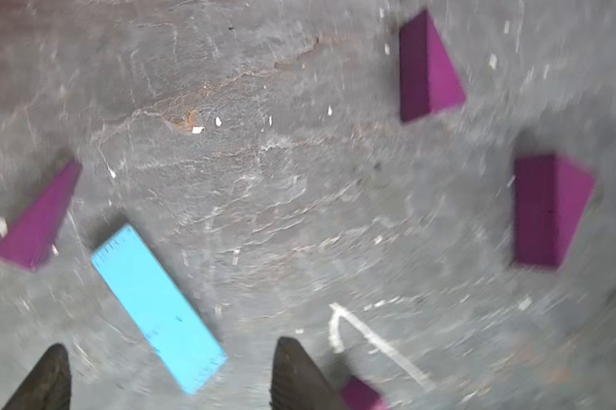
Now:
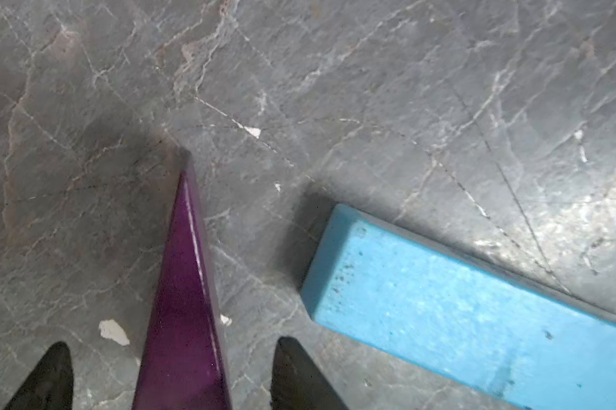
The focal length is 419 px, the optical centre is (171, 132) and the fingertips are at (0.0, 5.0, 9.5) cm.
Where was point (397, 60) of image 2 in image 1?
[181, 179]
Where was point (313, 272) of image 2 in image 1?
[103, 245]
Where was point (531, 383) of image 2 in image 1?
[163, 338]
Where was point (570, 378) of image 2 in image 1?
[178, 344]
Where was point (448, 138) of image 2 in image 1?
[187, 222]
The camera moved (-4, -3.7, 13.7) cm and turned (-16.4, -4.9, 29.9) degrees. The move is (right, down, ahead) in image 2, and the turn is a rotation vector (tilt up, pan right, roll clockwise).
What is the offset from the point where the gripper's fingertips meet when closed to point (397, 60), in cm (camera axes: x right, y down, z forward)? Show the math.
Match in image 1: (181, 179)
Lens distortion: small
Corrected for the turn = (181, 179) rotated by (16.4, 4.9, -29.9) degrees = (207, 43)
Parallax in x = 207 - 397 = -190 px
Pixels from centre = 207 - 171 = 36 px
Depth = (focal length * move right - pixels from centre * move ahead) / parallax = (419 * (-4) - 36 * 13.7) / (-190) = (-1676 - 493.2) / (-190) = -2169.2 / (-190) = 11.4 cm
Right of the camera ~ 6.1 cm
Down from the camera ~ -1.8 cm
From the fingertips = (right, down, depth) - fingertips = (6.1, -1.8, 11.4) - (0.0, 5.0, 9.5) = (6.1, -6.8, 1.9) cm
Between the fingers? no
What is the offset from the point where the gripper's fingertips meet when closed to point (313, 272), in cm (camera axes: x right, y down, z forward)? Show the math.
Match in image 1: (103, 245)
Lens distortion: small
Corrected for the turn = (103, 245) rotated by (16.4, 4.9, -29.9) degrees = (172, 136)
Parallax in x = 172 - 313 = -141 px
Pixels from centre = 172 - 171 = 1 px
Depth = (focal length * move right - pixels from centre * move ahead) / parallax = (419 * (-4) - 1 * 13.7) / (-141) = (-1676 - 13.7) / (-141) = -1689.7 / (-141) = 12.0 cm
Right of the camera ~ 4.1 cm
Down from the camera ~ 3.8 cm
From the fingertips = (right, down, depth) - fingertips = (4.1, 3.8, 12.0) - (0.0, 5.0, 9.5) = (4.1, -1.2, 2.5) cm
Between the fingers? no
